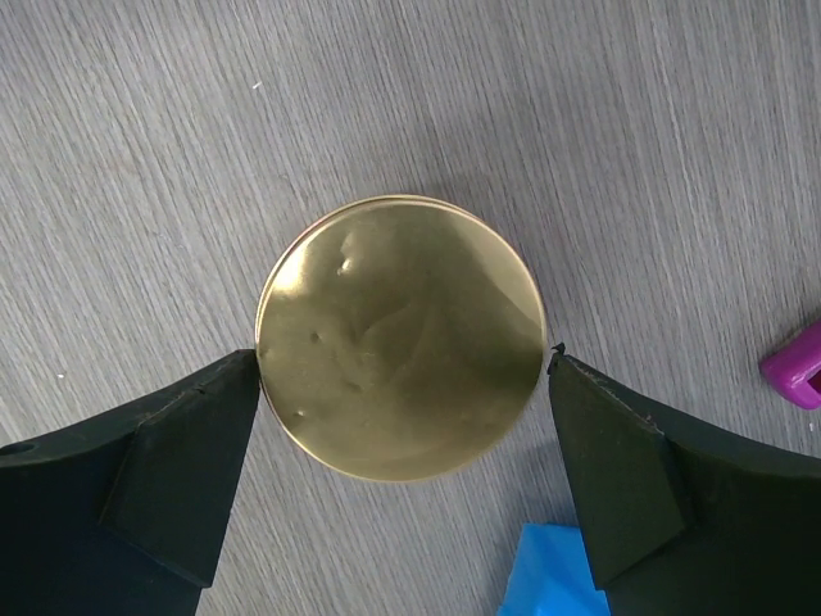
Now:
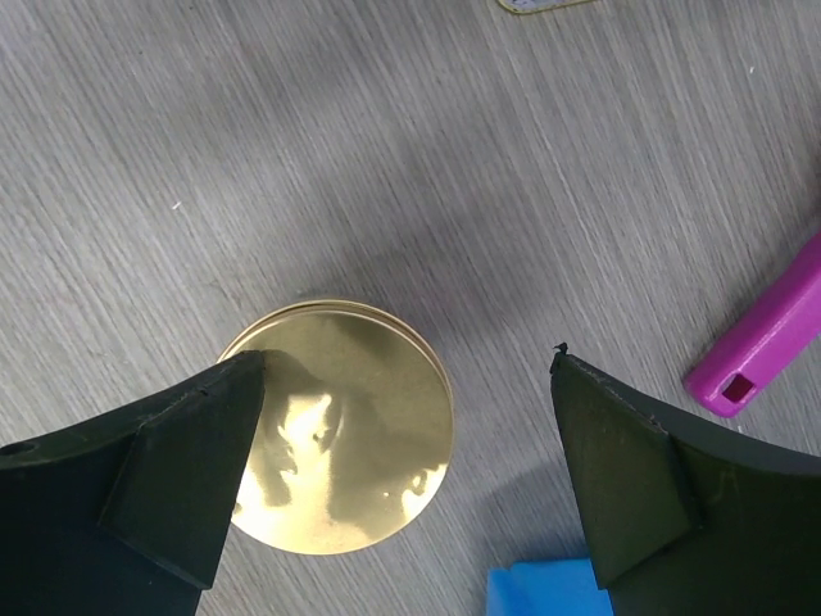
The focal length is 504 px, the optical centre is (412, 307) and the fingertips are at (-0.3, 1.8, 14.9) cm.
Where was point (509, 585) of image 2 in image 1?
[546, 542]
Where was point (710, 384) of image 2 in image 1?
[793, 371]
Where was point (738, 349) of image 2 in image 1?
out of view
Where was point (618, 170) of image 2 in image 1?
[738, 120]
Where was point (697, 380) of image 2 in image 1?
[778, 365]
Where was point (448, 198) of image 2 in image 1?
[546, 122]
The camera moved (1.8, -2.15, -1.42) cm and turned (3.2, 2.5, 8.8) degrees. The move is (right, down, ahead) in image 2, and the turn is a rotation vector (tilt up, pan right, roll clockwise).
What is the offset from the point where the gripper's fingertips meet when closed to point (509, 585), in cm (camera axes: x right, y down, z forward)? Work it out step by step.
Same point in image 1: (546, 542)
Lens distortion: small
With the camera's turn undone = (546, 542) rotated by (-3.2, -2.5, -8.8) degrees = (563, 552)
Shift in x = 563 − 509 = 54 px
Pixels from centre = 563 − 412 = 151 px
Depth = (focal length × move right − pixels from centre × move ahead) ÷ shift = (504 × 1.8 − 151 × (-1.42)) ÷ 54 = (907.2 − (-214.42)) ÷ 54 = 1121.62 ÷ 54 = 20.8 cm
Right of the camera ≈ 4.0 cm
Down from the camera ≈ 11.7 cm
Offset = (right, down, depth) − fingertips = (4.0, 11.7, 20.8) − (-0.3, 1.8, 14.9) = (4.3, 9.9, 5.9) cm
Between the fingers? no
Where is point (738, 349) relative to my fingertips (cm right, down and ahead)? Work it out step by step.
Same point in image 1: out of view, so can't triangulate
Estimated depth ≈ 22.4 cm
Right of the camera ≈ 14.7 cm
Down from the camera ≈ 1.9 cm
Offset = (right, down, depth) − fingertips = (14.7, 1.9, 22.4) − (-0.3, 1.8, 14.9) = (15.0, 0.1, 7.5) cm
Between the fingers? no
